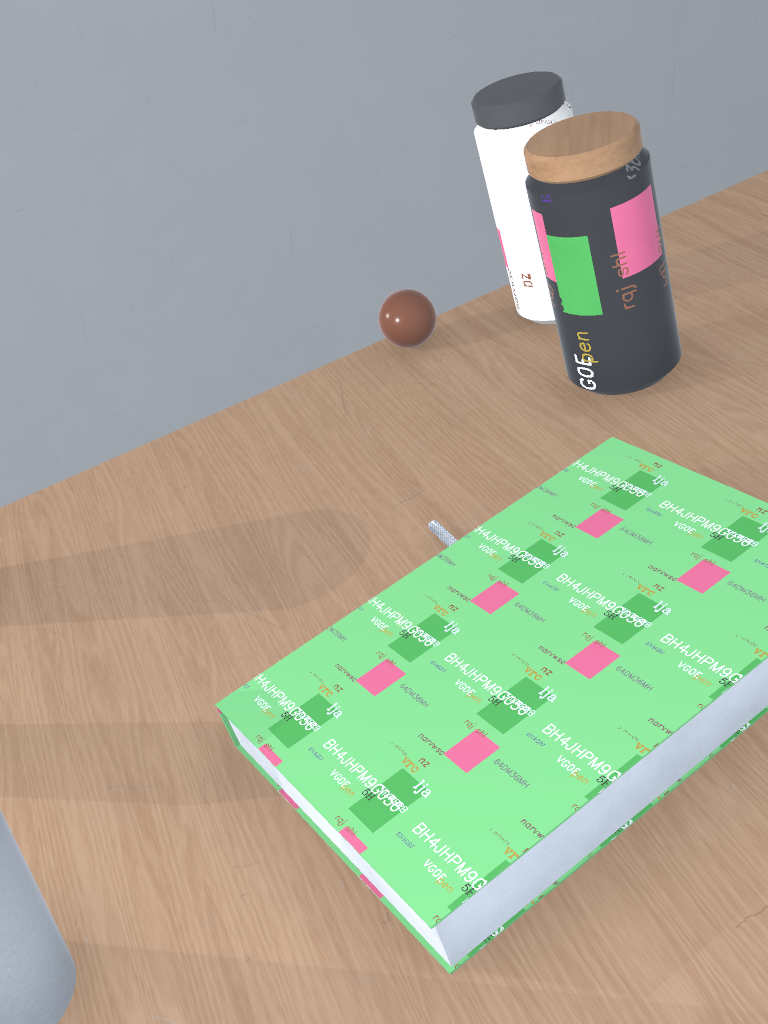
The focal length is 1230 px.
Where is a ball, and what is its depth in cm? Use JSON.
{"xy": [407, 318], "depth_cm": 81.8}
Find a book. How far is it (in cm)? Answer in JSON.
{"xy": [522, 692], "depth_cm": 50.6}
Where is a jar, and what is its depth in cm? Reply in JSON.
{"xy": [603, 251], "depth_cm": 66.4}
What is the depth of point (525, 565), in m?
0.57
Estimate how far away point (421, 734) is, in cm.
50.3
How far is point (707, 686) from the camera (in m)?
0.48
